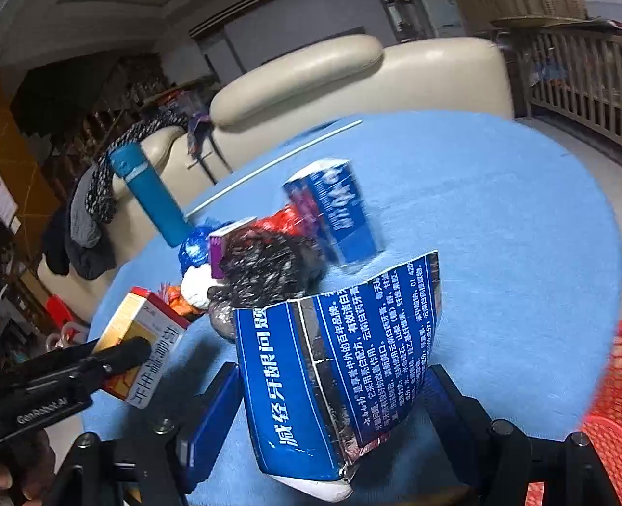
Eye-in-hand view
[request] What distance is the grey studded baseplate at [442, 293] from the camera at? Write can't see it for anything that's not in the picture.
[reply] can't see it
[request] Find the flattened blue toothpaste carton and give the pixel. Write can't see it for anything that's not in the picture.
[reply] [339, 370]
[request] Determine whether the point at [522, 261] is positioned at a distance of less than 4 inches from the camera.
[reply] No
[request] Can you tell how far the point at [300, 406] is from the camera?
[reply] Approximately 3.4 inches
